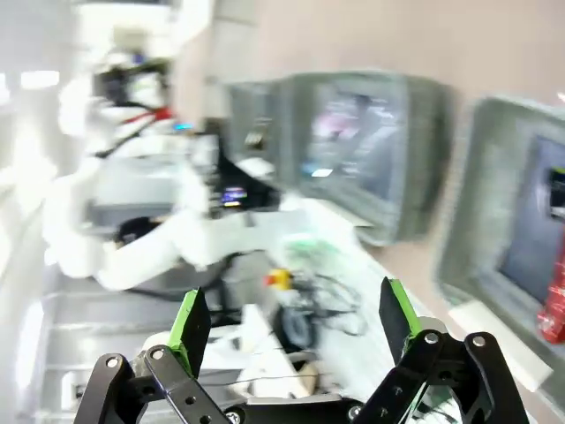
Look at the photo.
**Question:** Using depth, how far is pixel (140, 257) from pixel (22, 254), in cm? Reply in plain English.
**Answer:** Going straight from pixel (140, 257) to pixel (22, 254) covers 242.4 cm.

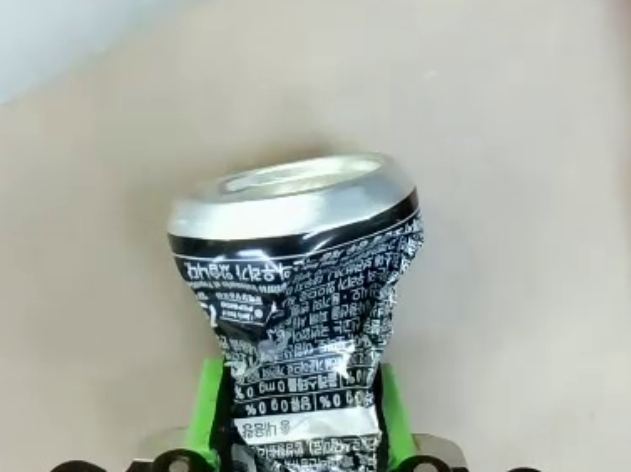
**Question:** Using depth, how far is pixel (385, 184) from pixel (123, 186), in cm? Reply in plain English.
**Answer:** Going straight from pixel (385, 184) to pixel (123, 186) covers 6.7 cm.

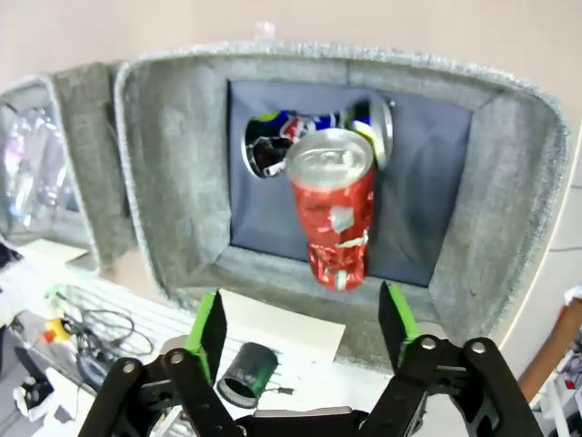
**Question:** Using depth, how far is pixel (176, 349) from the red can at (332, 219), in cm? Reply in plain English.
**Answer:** Going straight from pixel (176, 349) to the red can at (332, 219) covers 15.6 cm.

